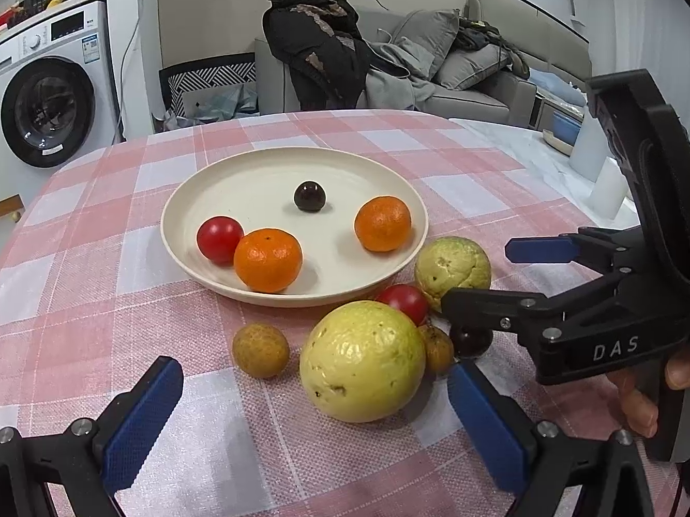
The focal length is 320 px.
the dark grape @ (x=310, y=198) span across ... 25 mm
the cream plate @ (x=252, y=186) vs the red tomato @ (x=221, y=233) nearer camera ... the red tomato
